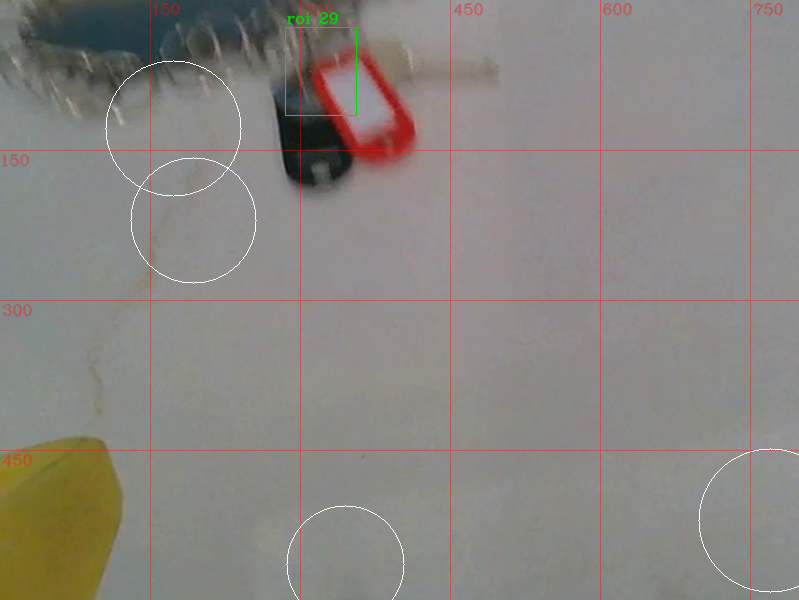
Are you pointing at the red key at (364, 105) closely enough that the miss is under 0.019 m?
No.
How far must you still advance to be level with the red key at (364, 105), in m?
0.150 m in the pointing direction.
